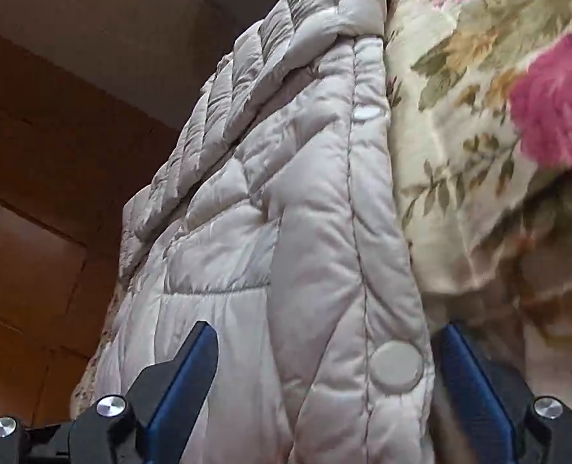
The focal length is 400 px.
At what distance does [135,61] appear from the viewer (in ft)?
5.355

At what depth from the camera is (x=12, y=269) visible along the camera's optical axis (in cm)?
123.7

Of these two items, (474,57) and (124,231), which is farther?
(124,231)

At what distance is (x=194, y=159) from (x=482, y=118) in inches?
11.62

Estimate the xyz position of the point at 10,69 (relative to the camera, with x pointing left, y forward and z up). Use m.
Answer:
(1.362, 1.475, 0.766)

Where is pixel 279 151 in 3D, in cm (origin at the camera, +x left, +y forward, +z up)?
(0.4, 19.9, 4.1)

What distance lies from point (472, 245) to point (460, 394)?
0.040 meters

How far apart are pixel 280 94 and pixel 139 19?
155.5cm

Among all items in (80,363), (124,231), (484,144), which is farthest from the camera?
(80,363)

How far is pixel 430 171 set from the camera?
12.5cm

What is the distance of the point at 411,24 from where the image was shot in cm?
21.4

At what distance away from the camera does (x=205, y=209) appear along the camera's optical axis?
0.259 m

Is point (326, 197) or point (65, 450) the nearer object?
point (65, 450)

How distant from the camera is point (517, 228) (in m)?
0.086

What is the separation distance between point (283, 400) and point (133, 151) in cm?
184.3

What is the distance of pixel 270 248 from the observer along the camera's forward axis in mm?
158

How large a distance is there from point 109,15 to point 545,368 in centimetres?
186.5

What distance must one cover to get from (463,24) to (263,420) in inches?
7.57

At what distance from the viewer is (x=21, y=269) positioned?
1.260 m

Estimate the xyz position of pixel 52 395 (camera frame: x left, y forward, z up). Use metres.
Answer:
(0.835, 1.148, -0.570)

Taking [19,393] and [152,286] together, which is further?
[19,393]

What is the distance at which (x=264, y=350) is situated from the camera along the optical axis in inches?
5.26

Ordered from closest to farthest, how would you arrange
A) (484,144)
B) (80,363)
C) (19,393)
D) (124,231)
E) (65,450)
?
(65,450), (484,144), (124,231), (19,393), (80,363)
